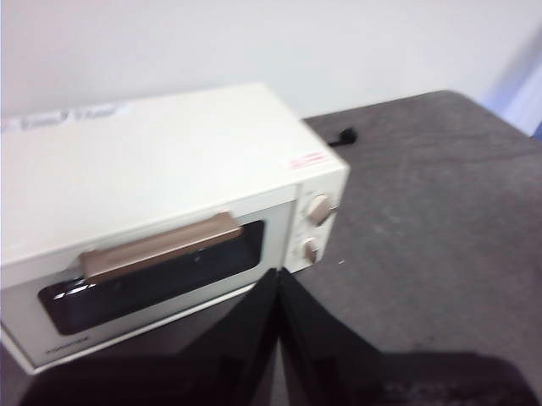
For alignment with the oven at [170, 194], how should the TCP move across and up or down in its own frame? 10.0 cm to the left, 4.6 cm down
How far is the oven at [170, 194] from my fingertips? 25.7 cm
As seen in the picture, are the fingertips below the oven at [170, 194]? yes
